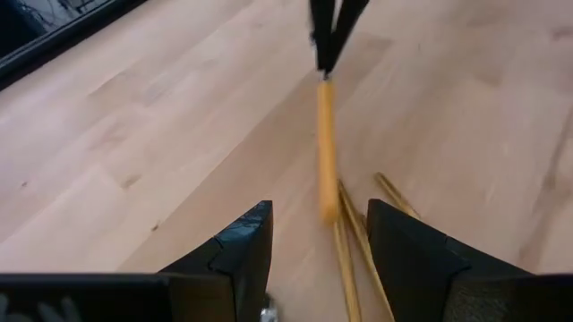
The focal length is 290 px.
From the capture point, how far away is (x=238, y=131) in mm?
235

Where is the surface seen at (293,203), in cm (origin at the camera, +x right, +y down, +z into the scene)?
(0.3, 2.6, 19.0)

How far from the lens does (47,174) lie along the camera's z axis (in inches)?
9.40

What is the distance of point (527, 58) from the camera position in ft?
0.770

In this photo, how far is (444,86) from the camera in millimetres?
230

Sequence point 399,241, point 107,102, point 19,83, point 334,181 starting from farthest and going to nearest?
point 19,83 > point 107,102 > point 334,181 > point 399,241

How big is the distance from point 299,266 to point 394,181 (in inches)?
3.23

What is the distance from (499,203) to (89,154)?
30.5cm

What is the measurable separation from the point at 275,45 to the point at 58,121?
0.226m

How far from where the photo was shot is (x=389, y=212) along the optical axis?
89mm

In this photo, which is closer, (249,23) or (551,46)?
(551,46)

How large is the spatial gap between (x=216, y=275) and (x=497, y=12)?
0.350m

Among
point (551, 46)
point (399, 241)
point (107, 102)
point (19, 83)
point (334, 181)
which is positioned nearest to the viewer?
point (399, 241)

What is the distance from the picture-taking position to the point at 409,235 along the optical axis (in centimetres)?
7.3

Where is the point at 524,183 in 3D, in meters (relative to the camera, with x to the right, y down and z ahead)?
(0.143, 0.012, 0.174)

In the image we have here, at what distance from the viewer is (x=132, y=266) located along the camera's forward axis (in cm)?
18.0

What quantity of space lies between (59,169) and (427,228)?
0.281 m

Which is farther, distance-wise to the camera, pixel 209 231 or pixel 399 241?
pixel 209 231

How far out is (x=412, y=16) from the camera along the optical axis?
293 millimetres

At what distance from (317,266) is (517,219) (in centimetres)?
11.6

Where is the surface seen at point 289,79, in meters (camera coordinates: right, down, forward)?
(0.001, -0.077, 0.264)

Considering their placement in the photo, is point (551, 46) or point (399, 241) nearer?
point (399, 241)

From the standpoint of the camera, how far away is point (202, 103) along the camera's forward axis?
0.263 metres
